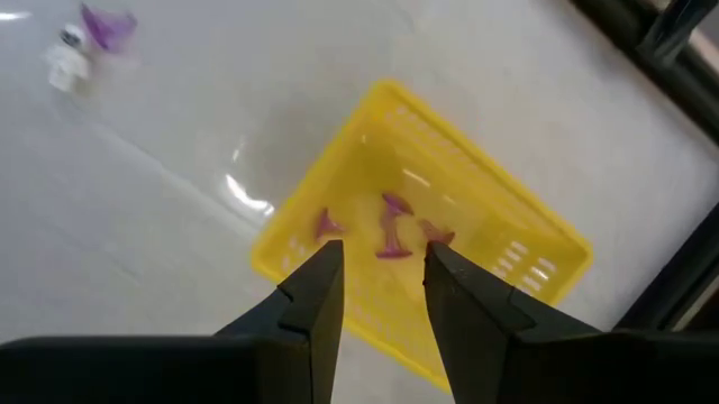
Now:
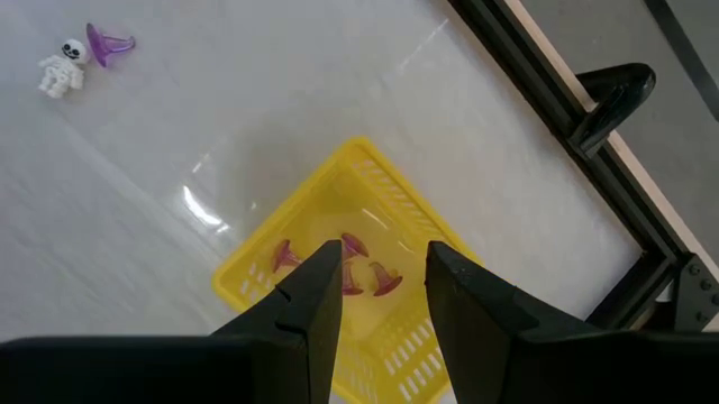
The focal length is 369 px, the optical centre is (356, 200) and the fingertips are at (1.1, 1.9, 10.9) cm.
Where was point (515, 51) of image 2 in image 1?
out of view
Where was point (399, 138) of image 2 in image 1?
[433, 79]
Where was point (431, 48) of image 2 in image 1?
out of view
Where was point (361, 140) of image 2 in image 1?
[388, 83]
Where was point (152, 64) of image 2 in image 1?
[157, 40]
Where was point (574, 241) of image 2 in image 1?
[651, 170]
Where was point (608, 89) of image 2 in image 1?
out of view
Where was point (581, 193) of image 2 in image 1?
[657, 112]
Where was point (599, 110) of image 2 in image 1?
[675, 6]
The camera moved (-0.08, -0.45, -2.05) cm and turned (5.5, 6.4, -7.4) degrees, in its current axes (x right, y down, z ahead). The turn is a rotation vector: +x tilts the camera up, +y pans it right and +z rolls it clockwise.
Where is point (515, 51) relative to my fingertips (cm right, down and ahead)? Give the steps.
Same point in image 1: out of view, so can't triangulate
Depth by eye ~ 25.0 cm
Right of the camera ~ 10.9 cm
Down from the camera ~ -10.2 cm
From the fingertips = (right, down, depth) - fingertips = (10.9, -10.2, 25.0) - (1.1, 1.9, 10.9) = (9.8, -12.1, 14.1) cm
Would closing now pinch that exact spot? no
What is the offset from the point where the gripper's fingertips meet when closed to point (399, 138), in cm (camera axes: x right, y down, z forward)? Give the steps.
Same point in image 1: (433, 79)
Lens distortion: small, but there's too little parallax to triangulate reliably
Depth by eye ~ 25.9 cm
Right of the camera = (x - centre x) * depth / focal length = (399 - 356) * 25.9 / 369 = 3.0 cm
Down from the camera = (y - centre y) * depth / focal length = (138 - 200) * 25.9 / 369 = -4.4 cm
From the fingertips = (right, down, depth) - fingertips = (3.0, -4.4, 25.9) - (1.1, 1.9, 10.9) = (1.9, -6.3, 15.0) cm
Would closing now pinch that exact spot? no
